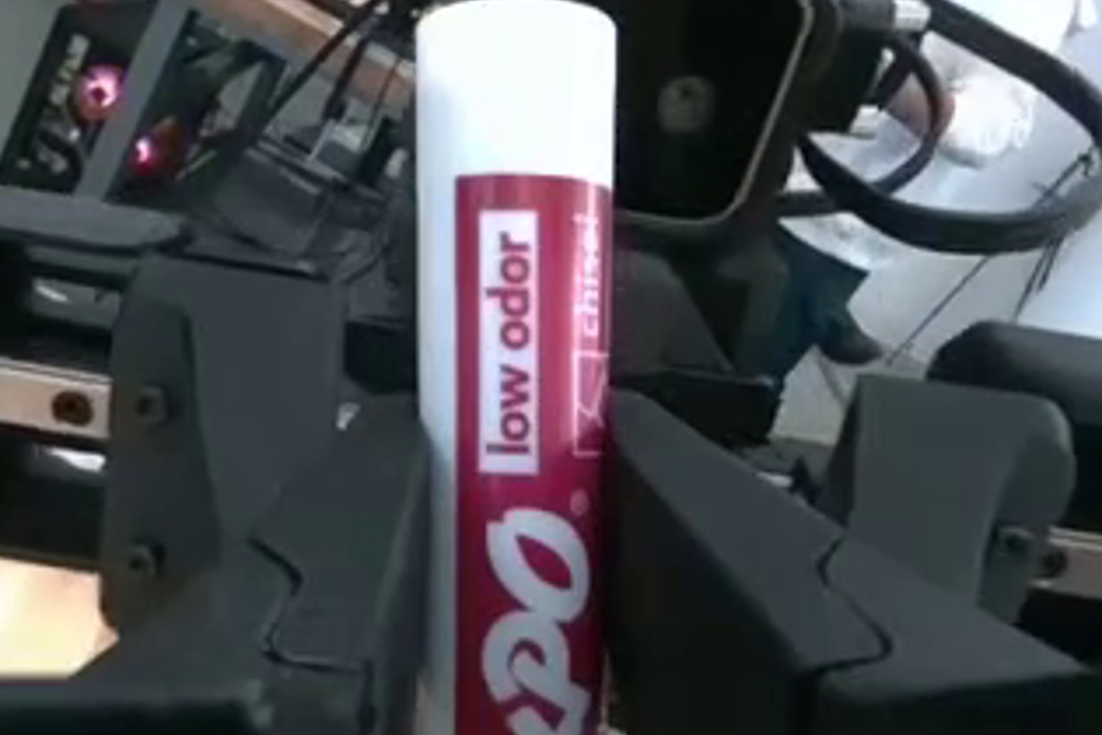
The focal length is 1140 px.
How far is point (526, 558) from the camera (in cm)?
9.2
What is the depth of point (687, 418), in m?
0.164
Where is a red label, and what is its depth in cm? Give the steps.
Position in the image: (530, 215)
Edges: (459, 524), (595, 525)
Size in the image = sqrt((595 - 459)**2 + (525 - 524)**2) = 136 px
True size ~ 1.1 cm
Depth = focal length * true size / size in the image = 1140 * 1.1 / 136 = 9.2 cm
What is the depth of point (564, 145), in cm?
9.3
